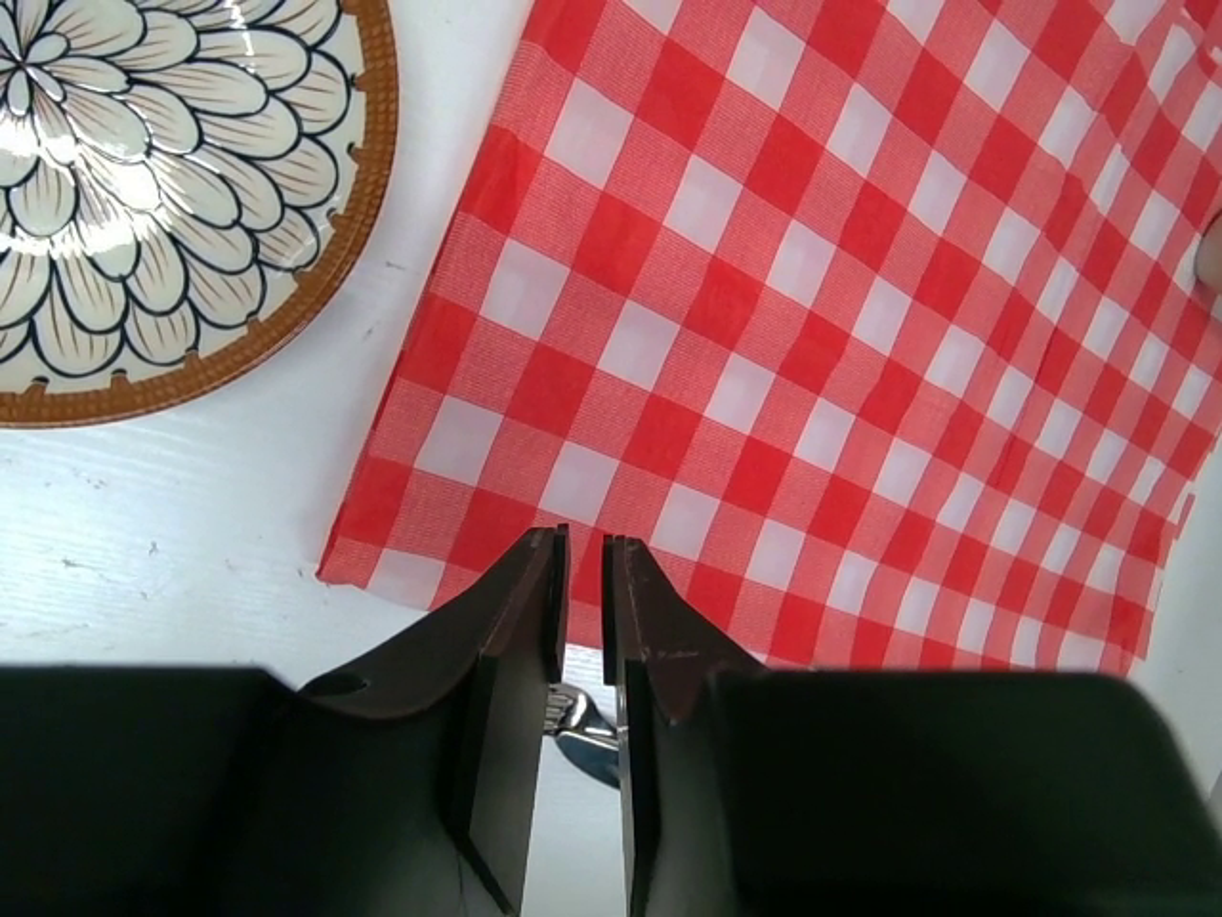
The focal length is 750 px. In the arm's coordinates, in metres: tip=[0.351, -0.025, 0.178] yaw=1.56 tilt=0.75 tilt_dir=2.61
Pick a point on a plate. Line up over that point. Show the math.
Plate: at (197, 148)
Where the gripper would land: (423, 416)
Offset right in the image: about -0.068 m
Offset up in the image: about 0.093 m
Image right, in the arm's axes = (cos(yaw), sin(yaw)) = (cos(1.56), sin(1.56)) = (0.011, 1.000)
Image up, in the arm's axes = (-sin(yaw), cos(yaw)) = (-1.000, 0.011)
Move = offset right * image right + offset up * image up = -0.068 * (0.011, 1.000) + 0.093 * (-1.000, 0.011) = (-0.094, -0.067) m
Target = tip + move = (0.351, -0.025) + (-0.094, -0.067) = (0.257, -0.092) m
Length of the move = sqrt((-0.094)^2 + (-0.067)^2) = 0.115 m
Lined up before the move (within 0.02 m)? 0.115 >= 0.02, so no
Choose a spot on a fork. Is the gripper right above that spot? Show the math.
Fork: at (583, 736)
Where the gripper would land: (423, 416)
Offset right in the image: about 0.070 m
Offset up in the image: about -0.166 m
Image right, in the arm's axes = (cos(yaw), sin(yaw)) = (cos(1.56), sin(1.56)) = (0.011, 1.000)
Image up, in the arm's axes = (-sin(yaw), cos(yaw)) = (-1.000, 0.011)
Move = offset right * image right + offset up * image up = 0.070 * (0.011, 1.000) + (-0.166) * (-1.000, 0.011) = (0.167, 0.068) m
Target = tip + move = (0.351, -0.025) + (0.167, 0.068) = (0.518, 0.043) m
Length of the move = sqrt(0.167^2 + 0.068^2) = 0.180 m
Lined up (within 0.02 m)? 0.180 >= 0.02, so no
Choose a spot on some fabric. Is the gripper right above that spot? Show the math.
Fabric: at (812, 297)
Where the gripper would land: (423, 416)
Offset right in the image: about 0.179 m
Offset up in the image: about 0.044 m
Image right, in the arm's axes = (cos(yaw), sin(yaw)) = (cos(1.56), sin(1.56)) = (0.011, 1.000)
Image up, in the arm's axes = (-sin(yaw), cos(yaw)) = (-1.000, 0.011)
Move = offset right * image right + offset up * image up = 0.179 * (0.011, 1.000) + 0.044 * (-1.000, 0.011) = (-0.042, 0.179) m
Target = tip + move = (0.351, -0.025) + (-0.042, 0.179) = (0.309, 0.154) m
Length of the move = sqrt((-0.042)^2 + 0.179^2) = 0.184 m
Lined up (within 0.02 m)? 0.184 >= 0.02, so no
